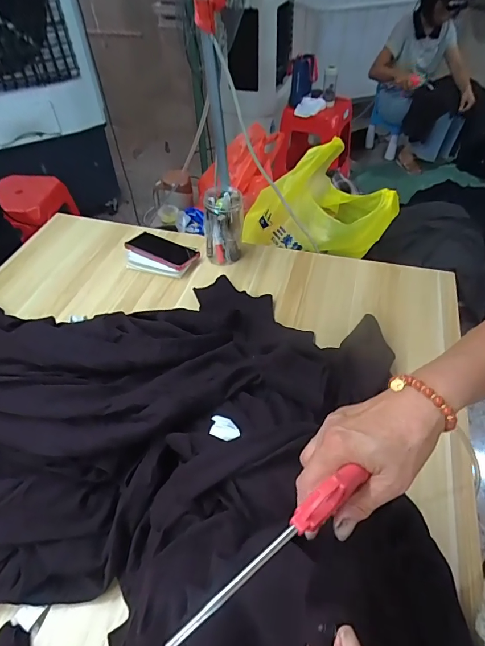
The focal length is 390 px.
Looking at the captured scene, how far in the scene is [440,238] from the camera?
103.0cm

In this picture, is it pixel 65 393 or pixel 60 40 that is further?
pixel 60 40

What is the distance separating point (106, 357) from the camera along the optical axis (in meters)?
0.552

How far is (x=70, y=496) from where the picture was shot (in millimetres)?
498

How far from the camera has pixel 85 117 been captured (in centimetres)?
170.9

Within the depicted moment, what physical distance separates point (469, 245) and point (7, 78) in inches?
69.11

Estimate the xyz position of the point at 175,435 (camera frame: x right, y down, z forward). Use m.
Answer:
(-0.082, 0.137, 0.478)

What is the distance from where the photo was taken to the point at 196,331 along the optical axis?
610mm

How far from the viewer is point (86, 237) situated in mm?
981

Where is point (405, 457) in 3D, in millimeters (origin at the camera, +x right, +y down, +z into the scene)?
(120, 99, 292)

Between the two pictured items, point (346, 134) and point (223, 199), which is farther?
point (346, 134)

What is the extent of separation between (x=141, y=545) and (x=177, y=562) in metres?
0.133

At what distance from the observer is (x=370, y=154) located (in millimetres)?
2361

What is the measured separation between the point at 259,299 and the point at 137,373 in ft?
1.049

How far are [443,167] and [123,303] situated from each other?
6.665 feet

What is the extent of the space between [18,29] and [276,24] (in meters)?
1.262

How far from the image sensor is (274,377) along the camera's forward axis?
52.3 cm

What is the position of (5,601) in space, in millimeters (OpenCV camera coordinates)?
(-280, 329, 461)

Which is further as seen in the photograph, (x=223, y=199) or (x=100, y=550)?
(x=223, y=199)

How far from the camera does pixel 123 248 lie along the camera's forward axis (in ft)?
2.897

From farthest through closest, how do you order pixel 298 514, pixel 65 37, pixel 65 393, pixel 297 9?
pixel 297 9 > pixel 65 37 > pixel 65 393 > pixel 298 514

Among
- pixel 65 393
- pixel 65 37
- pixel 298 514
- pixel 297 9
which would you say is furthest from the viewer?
pixel 297 9

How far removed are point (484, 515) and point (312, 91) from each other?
1803 millimetres
